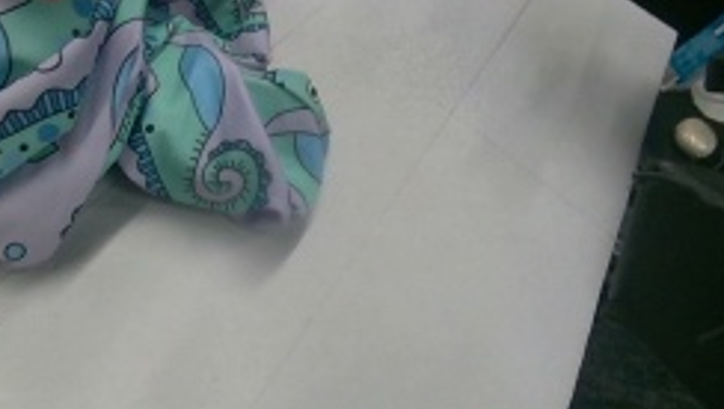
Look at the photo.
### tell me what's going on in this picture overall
a bunched-up patterned cloth in teal, lavender and blue sits at the upper left on a pale, flat surface with faint lines across it. past the surface's right edge it's mostly dark, with a small shiny cream-colored rounded object and a bit of something bright blue.

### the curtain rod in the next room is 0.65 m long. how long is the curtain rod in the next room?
the curtain rod is 0.65 m long.

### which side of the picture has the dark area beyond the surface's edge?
it's on the right side.

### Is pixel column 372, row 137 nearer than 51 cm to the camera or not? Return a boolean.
True

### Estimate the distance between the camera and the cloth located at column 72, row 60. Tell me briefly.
Looks like 17.0 cm.

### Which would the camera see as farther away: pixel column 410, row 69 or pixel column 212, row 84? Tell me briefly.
Pixel column 410, row 69 is farther.

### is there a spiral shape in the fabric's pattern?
yes, there's a spiral

